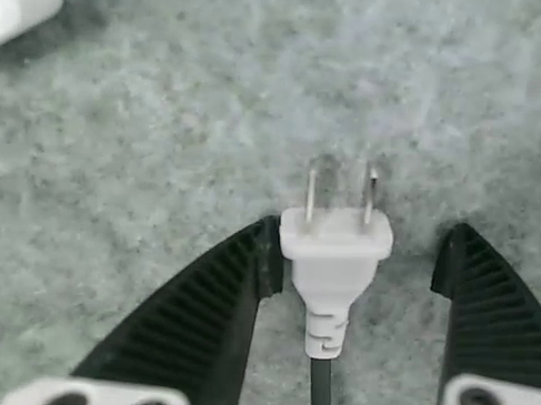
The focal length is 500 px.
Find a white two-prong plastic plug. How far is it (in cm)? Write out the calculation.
Pixel: (337, 238)
Opposite edges: (281, 247), (365, 289)
Size in pixels = √((365 - 281)² + (289 - 247)²) = 94 px
True size ≈ 2.1 cm
Depth = focal length · true size / size in pixels = 500 · 2.1 / 94 = 11.2 cm
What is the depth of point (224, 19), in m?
0.10
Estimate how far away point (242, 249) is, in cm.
10.7
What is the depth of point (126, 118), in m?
0.10
